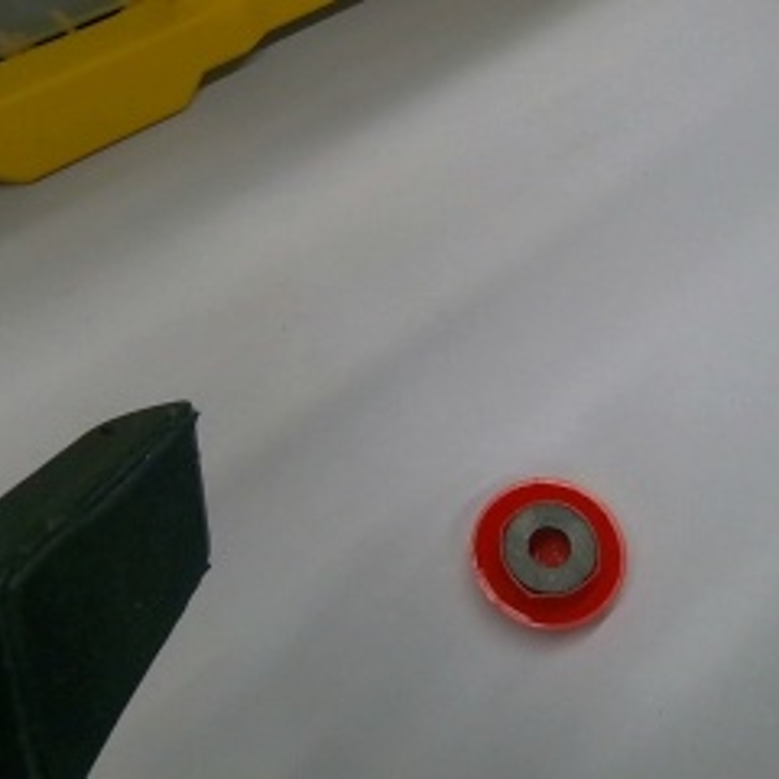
Q: To pick up the red disc, how wide is it across?
A: Maybe 2.9 cm.
